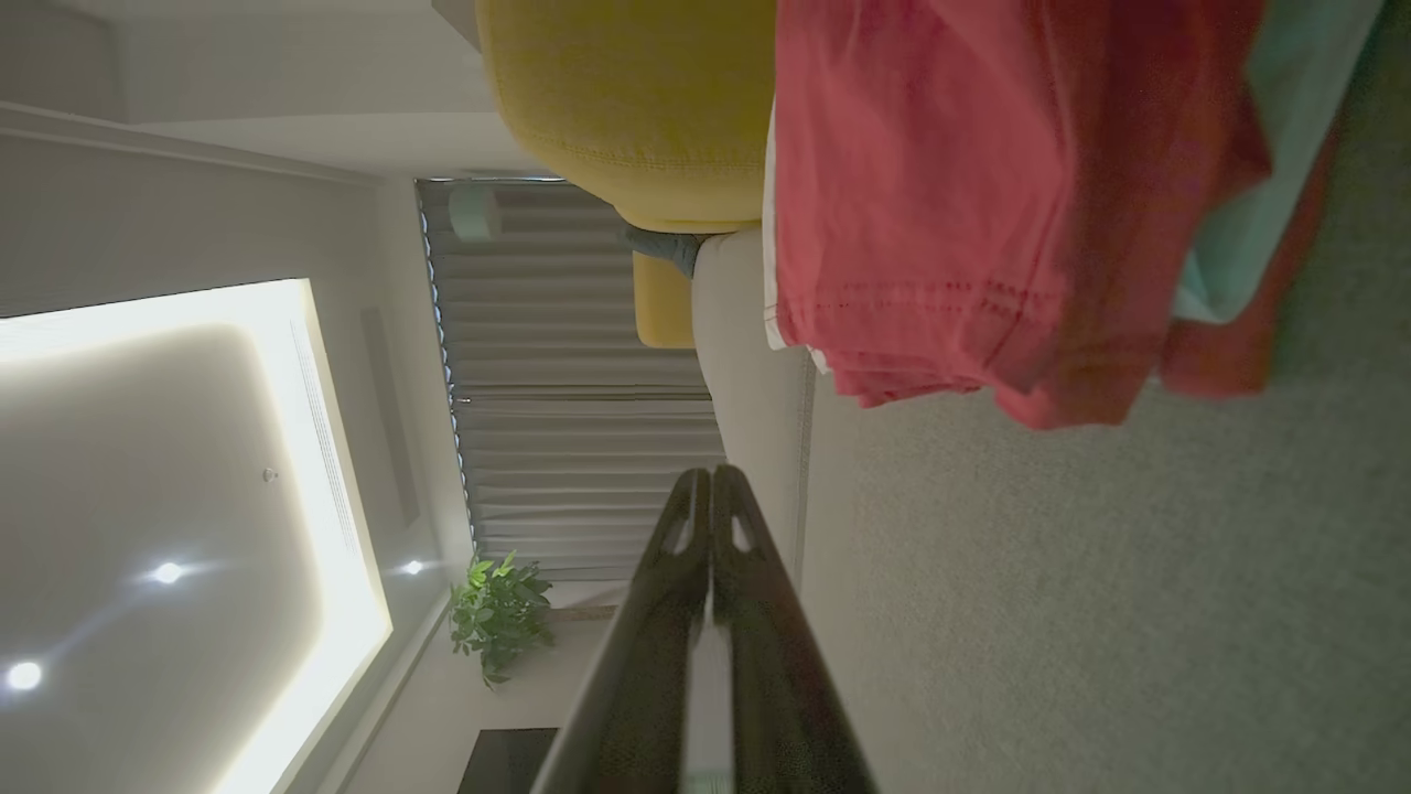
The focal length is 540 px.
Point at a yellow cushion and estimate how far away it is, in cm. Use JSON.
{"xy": [658, 282], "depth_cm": 280.1}
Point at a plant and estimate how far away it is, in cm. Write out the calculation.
Pixel: (497, 602)
Endpoints: (452, 621), (545, 617)
Size in the image = sqrt((545 - 452)^2 + (621 - 617)^2) = 93 px
True size: about 57.3 cm
Distance = focal length * true size / size in the image = 540 * 57.3 / 93 = 332.7 cm
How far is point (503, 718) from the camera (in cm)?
310.9
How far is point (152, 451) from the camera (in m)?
1.90
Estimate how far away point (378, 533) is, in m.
3.43
